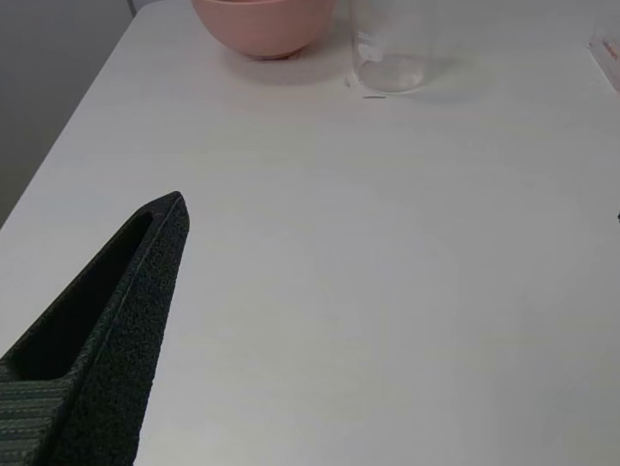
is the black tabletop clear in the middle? The middle is clear, but the tabletop is white, not black.
Tell me which of the point at (316, 36) and the point at (301, 216) is more distant from the lens. Answer in a sentence. Of the point at (316, 36) and the point at (301, 216), the more remote from the camera is the point at (316, 36).
How far do you reckon the point at (584, 19) is from the container located at (391, 19)? Answer in a sentence. The container located at (391, 19) lies at a distance from the point at (584, 19) of about 0.243 meters.
Say whether the point at (584, 19) is located less than 1 meter from the camera that shot this. Answer yes or no. yes
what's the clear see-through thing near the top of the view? It's a transparent cup or jar.
What distance separates the container located at (391, 19) from the camera? Answer in a sentence. The estimated depth of the container located at (391, 19) from the camera is 0.448 meters.
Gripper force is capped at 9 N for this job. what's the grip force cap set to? The grip force cap is 9 N.
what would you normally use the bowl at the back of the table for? It's normally used for holding food or small items.
